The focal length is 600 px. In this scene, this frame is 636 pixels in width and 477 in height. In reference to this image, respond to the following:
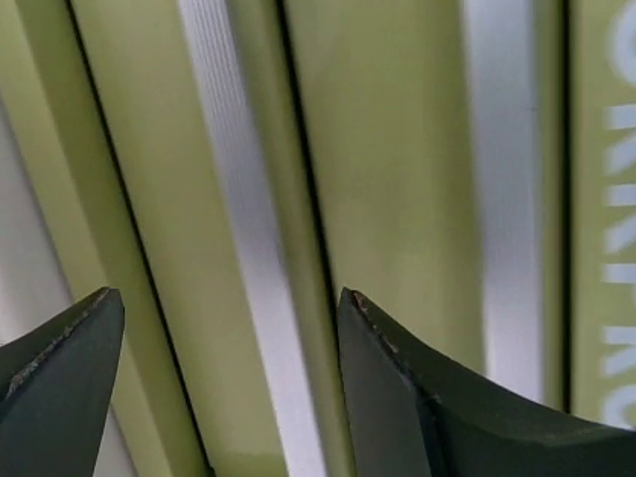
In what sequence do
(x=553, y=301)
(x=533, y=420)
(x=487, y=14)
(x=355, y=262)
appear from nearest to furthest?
(x=533, y=420) → (x=487, y=14) → (x=553, y=301) → (x=355, y=262)

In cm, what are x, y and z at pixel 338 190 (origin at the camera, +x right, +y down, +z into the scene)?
(0.5, -1.2, 15.7)

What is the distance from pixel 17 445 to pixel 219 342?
11.1 cm

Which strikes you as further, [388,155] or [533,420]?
[388,155]

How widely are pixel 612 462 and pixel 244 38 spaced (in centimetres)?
11.8

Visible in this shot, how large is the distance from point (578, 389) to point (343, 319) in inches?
2.32

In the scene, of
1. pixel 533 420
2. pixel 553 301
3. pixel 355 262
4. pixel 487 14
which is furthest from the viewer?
pixel 355 262

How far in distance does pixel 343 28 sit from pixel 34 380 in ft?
0.322

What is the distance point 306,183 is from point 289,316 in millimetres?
37

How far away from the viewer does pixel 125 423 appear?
20.3 cm

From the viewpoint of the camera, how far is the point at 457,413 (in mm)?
76

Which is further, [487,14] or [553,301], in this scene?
[553,301]

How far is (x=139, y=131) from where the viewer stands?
0.546 feet

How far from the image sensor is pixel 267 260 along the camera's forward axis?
6.28 inches

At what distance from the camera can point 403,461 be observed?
88mm

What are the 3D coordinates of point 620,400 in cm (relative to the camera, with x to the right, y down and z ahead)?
(7.0, 3.8, 14.7)

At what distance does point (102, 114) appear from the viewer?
17.5 cm

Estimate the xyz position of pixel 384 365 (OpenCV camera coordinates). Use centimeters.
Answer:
(1.1, 2.1, 10.1)

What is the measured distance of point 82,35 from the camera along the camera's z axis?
0.528ft

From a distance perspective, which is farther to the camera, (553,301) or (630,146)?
(553,301)

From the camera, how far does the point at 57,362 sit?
3.81 inches

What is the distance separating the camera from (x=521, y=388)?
0.154 meters

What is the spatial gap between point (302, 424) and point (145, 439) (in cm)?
6.2
